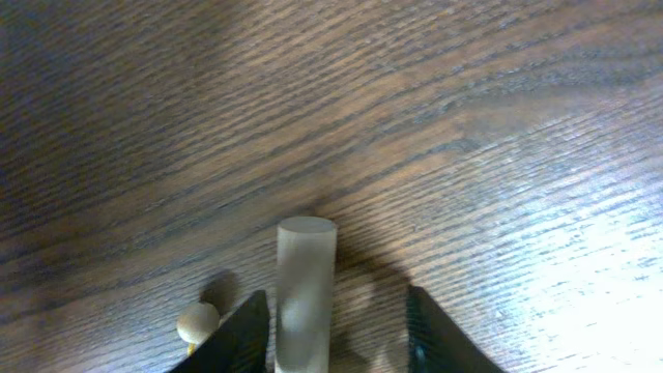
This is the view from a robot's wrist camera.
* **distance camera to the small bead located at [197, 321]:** 10 cm
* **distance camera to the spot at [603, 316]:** 9 cm
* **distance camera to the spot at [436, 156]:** 9 cm
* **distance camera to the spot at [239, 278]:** 11 cm
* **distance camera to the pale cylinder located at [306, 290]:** 9 cm
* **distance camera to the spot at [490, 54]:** 9 cm
